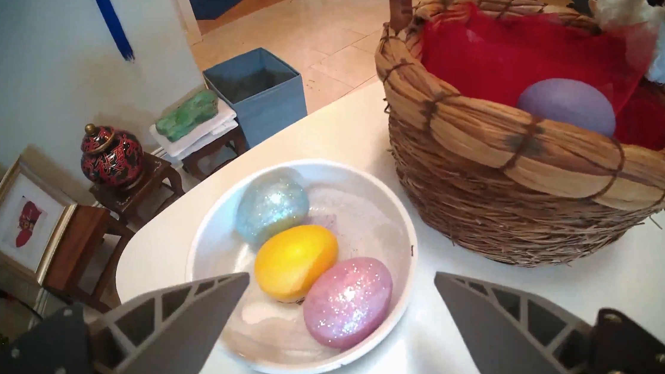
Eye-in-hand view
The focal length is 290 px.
Operator: Getting the wicker basket seen at <525, 189> to the lavender egg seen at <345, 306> means moving it which way on screen, right or left?
Robot: left
Operator: Is the lavender egg too wide for gripper fingers that max out at 10 cm?
Robot: no
Operator: With the wicker basket seen at <525, 189> as reference, answer right or left: where is the white bowl seen at <265, 333> in the image?
Robot: left
